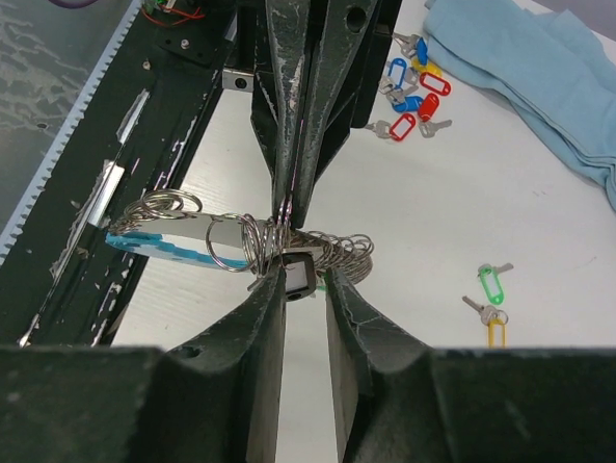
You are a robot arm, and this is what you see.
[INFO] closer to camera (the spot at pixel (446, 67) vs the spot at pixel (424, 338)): The spot at pixel (424, 338).
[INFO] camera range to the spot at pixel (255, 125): 8 inches.
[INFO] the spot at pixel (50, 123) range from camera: 17 inches.
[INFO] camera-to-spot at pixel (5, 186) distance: 16 inches.
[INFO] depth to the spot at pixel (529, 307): 20 inches.
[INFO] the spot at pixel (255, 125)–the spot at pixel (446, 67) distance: 19 inches.
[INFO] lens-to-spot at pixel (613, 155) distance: 22 inches.
